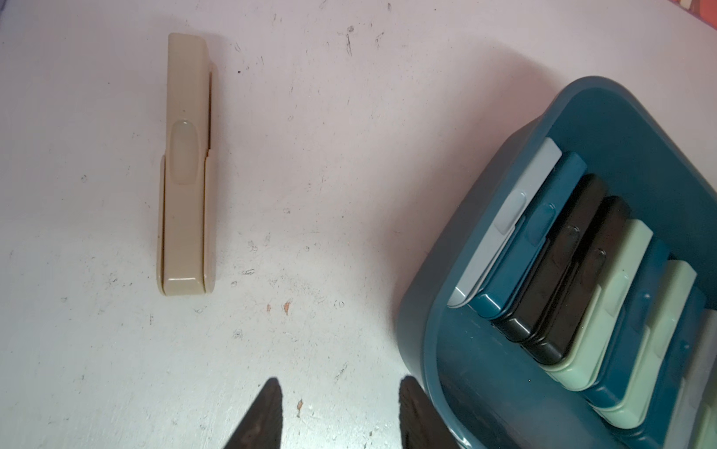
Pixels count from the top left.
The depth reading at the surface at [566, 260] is 0.238 m.
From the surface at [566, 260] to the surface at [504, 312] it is 0.066 m.
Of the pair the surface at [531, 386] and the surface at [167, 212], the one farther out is the surface at [531, 386].
